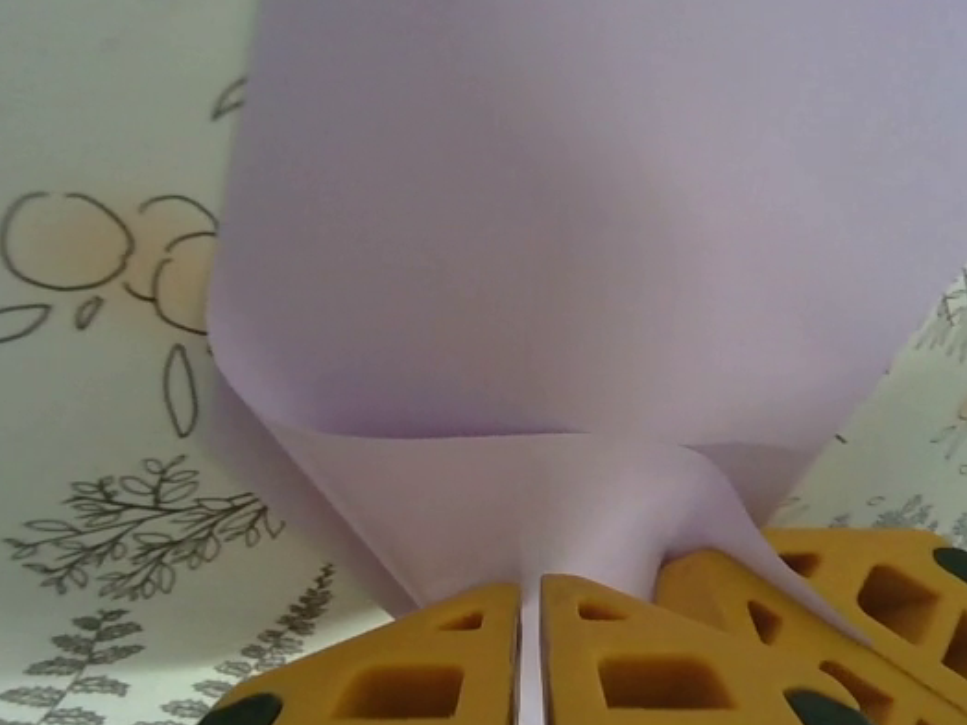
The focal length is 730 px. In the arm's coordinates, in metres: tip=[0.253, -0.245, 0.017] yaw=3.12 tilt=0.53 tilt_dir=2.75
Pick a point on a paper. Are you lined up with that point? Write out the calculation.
Paper: at (608, 187)
Going straight down, the gripper lands at: (505, 573)
Offset right in the picture ~ 0.014 m
Offset up in the picture ~ 0.052 m
Picture right, in the arm's axes = (cos(yaw), sin(yaw)) = (cos(3.12), sin(3.12)) = (-1.000, 0.022)
Picture up, in the arm's axes = (-sin(yaw), cos(yaw)) = (-0.022, -1.000)
Move = offset right * picture right + offset up * picture up = 0.014 * (-1.000, 0.022) + 0.052 * (-0.022, -1.000) = (-0.015, -0.052) m
New position = tip + move = (0.253, -0.245) + (-0.015, -0.052) = (0.238, -0.297) m
Length of the move = sqrt((-0.015)**2 + (-0.052)**2) = 0.054 m
Lined up (within 0.02 m)? 0.054 >= 0.02, so no
